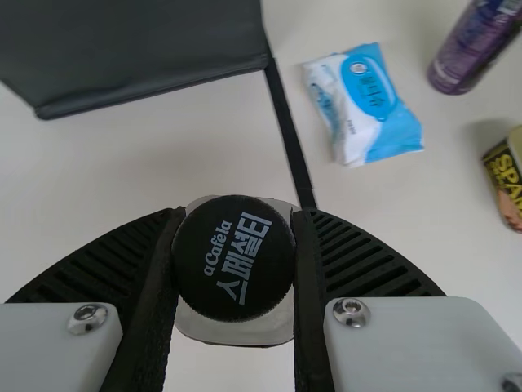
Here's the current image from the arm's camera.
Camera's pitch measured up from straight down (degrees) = 18
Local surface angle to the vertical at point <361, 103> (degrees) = 88
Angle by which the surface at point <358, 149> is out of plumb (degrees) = 42
